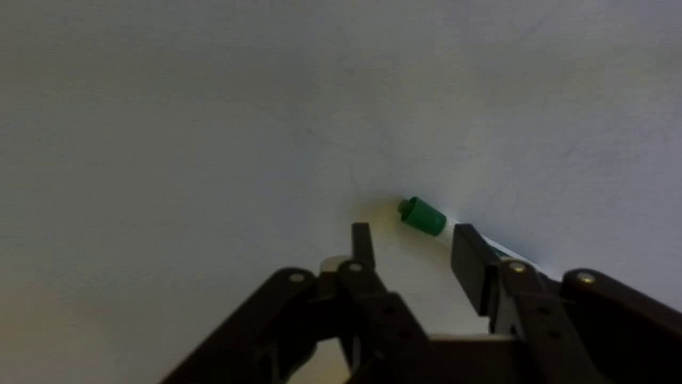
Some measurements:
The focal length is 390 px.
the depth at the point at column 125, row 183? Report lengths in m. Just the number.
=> 0.237
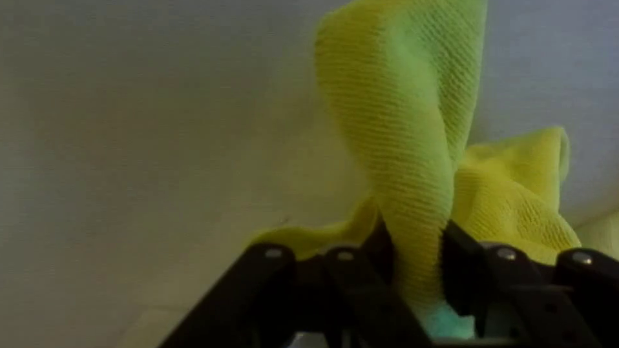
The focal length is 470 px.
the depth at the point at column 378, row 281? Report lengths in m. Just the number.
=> 0.109
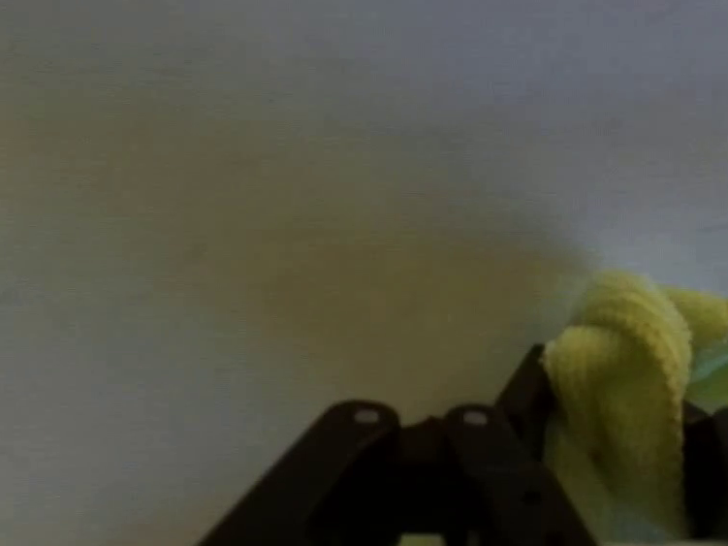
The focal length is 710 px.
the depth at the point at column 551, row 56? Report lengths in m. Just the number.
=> 0.170
